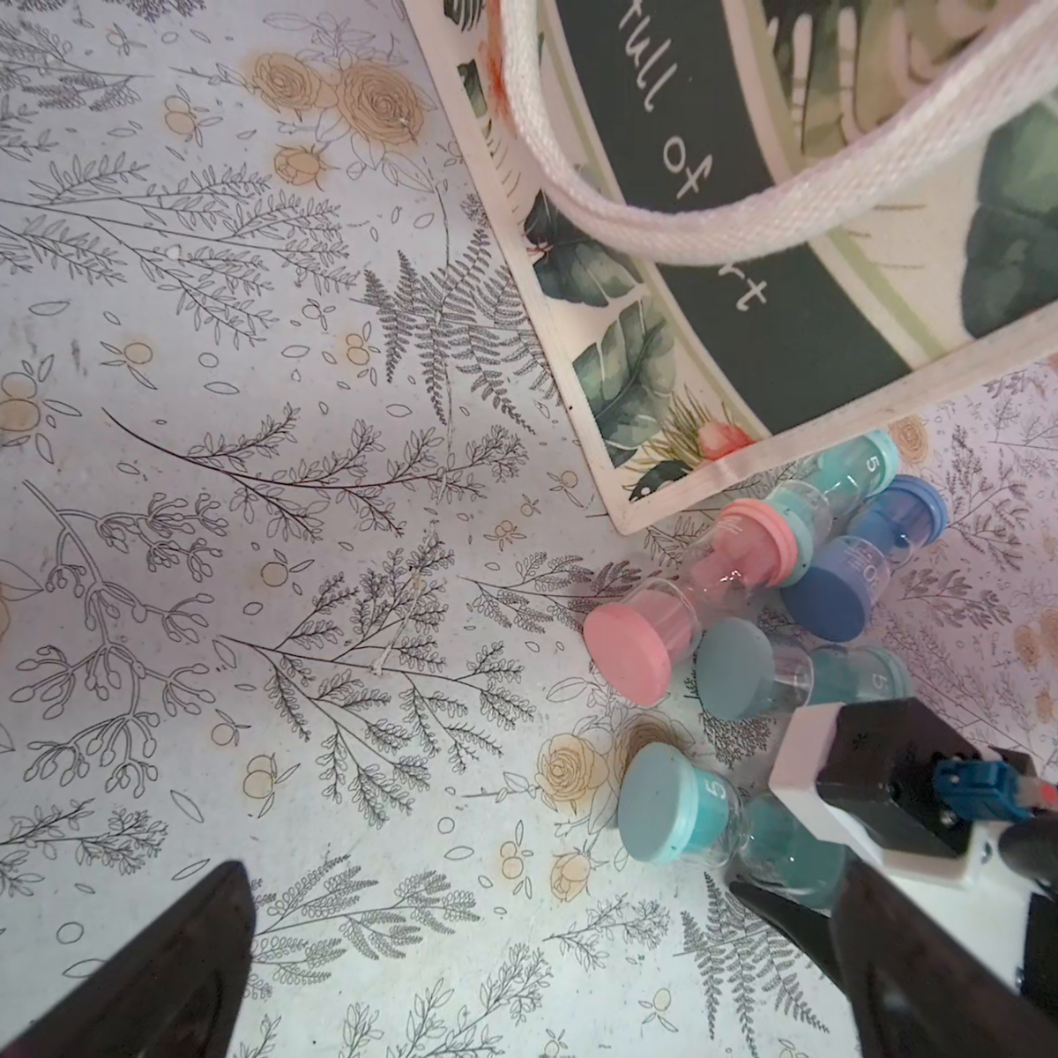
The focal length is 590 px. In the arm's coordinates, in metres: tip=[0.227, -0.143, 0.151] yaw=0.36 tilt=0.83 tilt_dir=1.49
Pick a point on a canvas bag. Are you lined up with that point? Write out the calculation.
Canvas bag: at (1021, 167)
Where the gripper would land if it went straight down: (387, 791)
Offset right in the image ~ 0.101 m
Offset up in the image ~ 0.137 m
Image right, in the arm's axes = (cos(yaw), sin(yaw)) = (cos(0.36), sin(0.36)) = (0.936, 0.352)
Image up, in the arm's axes = (-sin(yaw), cos(yaw)) = (-0.352, 0.936)
Move = offset right * image right + offset up * image up = 0.101 * (0.936, 0.352) + 0.137 * (-0.352, 0.936) = (0.046, 0.164) m
Goal = tip + move = (0.227, -0.143) + (0.046, 0.164) = (0.273, 0.021) m
Length of the move = sqrt(0.046**2 + 0.164**2) = 0.170 m
Lined up (within 0.02 m)? 0.170 >= 0.02, so no
